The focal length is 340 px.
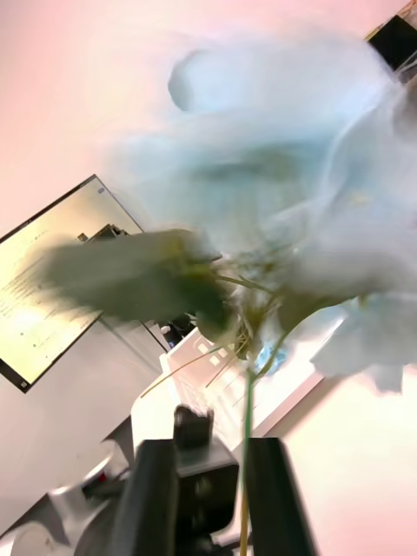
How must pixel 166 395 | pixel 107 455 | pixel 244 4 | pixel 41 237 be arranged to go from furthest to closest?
pixel 244 4 > pixel 41 237 > pixel 166 395 > pixel 107 455

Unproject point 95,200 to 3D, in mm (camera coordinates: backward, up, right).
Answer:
(-2038, 473, -651)

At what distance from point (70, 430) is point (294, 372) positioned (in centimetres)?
224.9

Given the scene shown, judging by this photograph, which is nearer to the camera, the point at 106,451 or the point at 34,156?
the point at 106,451

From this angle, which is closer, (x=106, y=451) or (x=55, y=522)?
(x=106, y=451)

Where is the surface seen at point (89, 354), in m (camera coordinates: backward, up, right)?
(-2.237, -0.497, -0.754)

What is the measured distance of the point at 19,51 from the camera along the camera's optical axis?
74.61 inches

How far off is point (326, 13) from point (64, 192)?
2069 millimetres

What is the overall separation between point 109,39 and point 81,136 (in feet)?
1.923

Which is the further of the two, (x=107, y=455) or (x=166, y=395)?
(x=166, y=395)

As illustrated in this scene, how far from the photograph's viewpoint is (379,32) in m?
1.984

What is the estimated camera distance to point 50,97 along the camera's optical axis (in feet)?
6.486

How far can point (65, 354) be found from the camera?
7.205 ft

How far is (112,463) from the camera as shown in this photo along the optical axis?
0.928 ft

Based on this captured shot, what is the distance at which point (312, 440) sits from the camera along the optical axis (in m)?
0.477

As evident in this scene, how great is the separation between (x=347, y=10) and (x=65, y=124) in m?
1.995

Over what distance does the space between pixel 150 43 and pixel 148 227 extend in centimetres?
110.9

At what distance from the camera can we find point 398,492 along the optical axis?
1.181 ft

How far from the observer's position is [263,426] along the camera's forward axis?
0.513 m

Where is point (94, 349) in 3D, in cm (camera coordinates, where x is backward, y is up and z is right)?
(-223.9, -46.3, -72.0)

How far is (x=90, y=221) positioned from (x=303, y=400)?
174.4 cm

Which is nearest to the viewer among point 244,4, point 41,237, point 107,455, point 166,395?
point 107,455

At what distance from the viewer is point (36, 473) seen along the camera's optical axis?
7.769 ft
